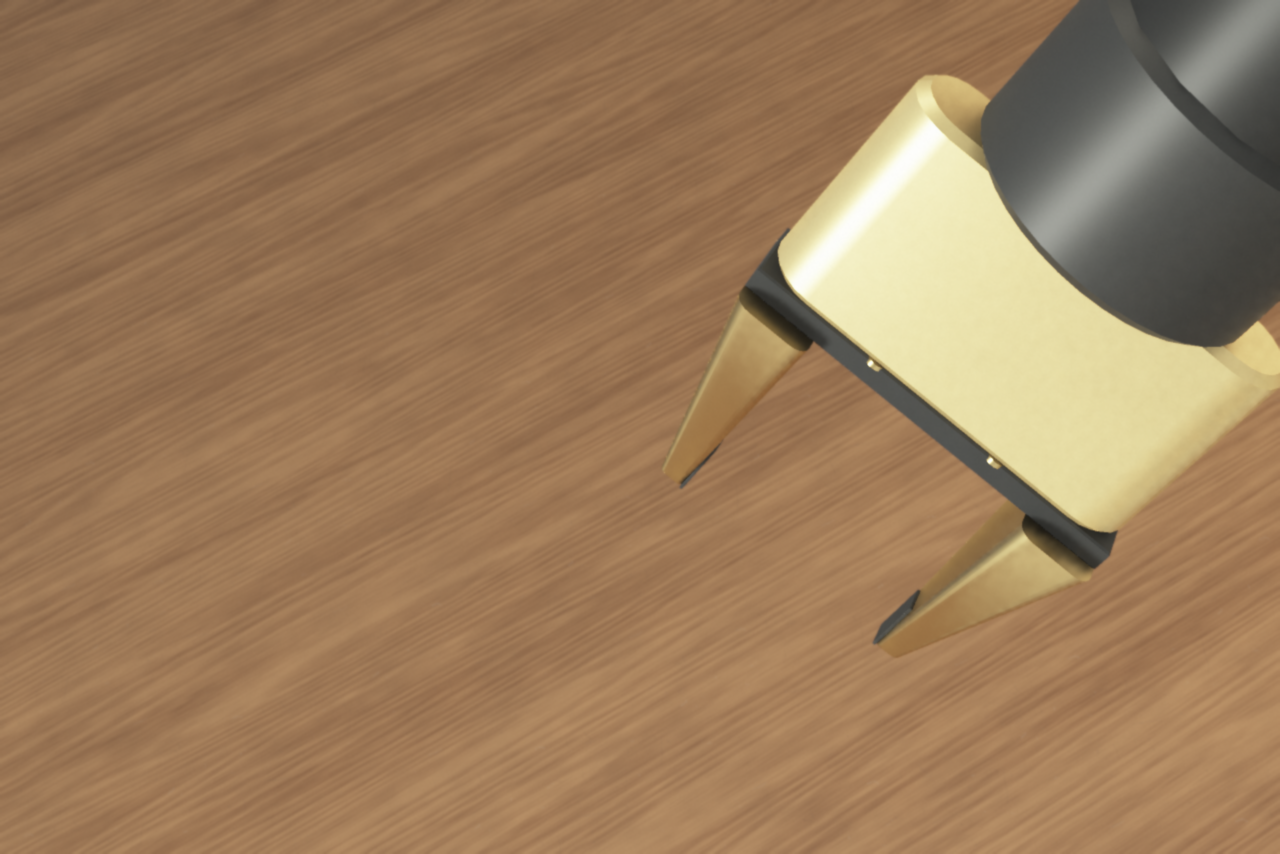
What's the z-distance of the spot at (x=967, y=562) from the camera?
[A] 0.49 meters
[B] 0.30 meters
A

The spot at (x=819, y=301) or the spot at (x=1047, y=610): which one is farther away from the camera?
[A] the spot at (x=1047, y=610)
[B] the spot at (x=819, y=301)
A

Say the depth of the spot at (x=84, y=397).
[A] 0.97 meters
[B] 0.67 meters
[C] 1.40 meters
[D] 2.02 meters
D

